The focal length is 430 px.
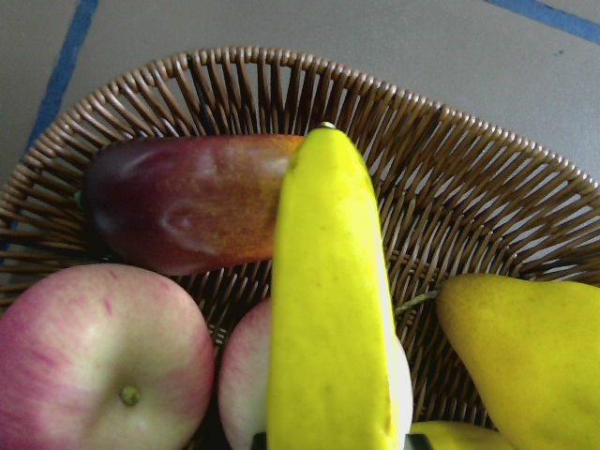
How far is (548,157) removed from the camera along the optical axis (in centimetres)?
18.5

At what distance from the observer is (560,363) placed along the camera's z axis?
15.9cm

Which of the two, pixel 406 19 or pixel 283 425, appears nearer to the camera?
pixel 283 425

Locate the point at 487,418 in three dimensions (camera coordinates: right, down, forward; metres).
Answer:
(0.094, 0.099, 0.219)

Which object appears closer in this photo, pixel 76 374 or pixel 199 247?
pixel 76 374

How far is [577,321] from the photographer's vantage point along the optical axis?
0.165 meters

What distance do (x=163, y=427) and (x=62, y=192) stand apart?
0.110 m

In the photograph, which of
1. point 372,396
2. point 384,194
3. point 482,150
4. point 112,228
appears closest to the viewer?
point 372,396

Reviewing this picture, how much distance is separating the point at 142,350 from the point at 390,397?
0.090m

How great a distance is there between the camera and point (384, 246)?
21.9 centimetres

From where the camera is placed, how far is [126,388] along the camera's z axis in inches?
5.76

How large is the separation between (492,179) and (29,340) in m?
0.195

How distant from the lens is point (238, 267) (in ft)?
0.701

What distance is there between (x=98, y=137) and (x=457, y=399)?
0.696 feet

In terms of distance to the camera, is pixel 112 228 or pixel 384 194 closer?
pixel 112 228

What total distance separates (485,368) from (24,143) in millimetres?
245

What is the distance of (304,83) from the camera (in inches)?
7.39

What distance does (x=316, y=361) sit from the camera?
0.348ft

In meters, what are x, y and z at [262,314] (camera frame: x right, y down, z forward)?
(-0.015, 0.035, 0.167)

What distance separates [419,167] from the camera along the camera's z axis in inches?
8.15

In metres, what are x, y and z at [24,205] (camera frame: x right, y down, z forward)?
(-0.116, -0.007, 0.182)

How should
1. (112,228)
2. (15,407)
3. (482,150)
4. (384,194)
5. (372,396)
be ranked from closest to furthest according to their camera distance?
(372,396) → (15,407) → (112,228) → (482,150) → (384,194)

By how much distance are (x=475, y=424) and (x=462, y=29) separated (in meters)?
0.204
